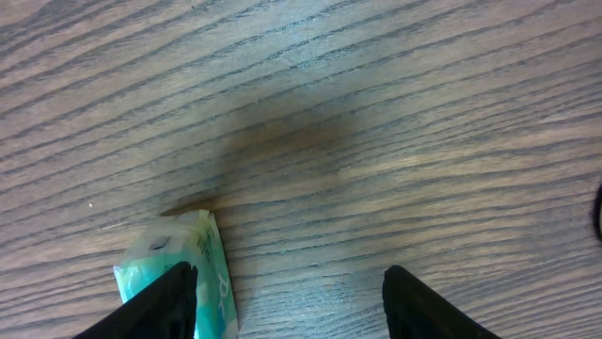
* **forward distance from the fingertips along the approach axis to the green packet at (179, 239):** 2.0 centimetres
* **the green packet at (179, 239) lateral side vs the fingertips:** left
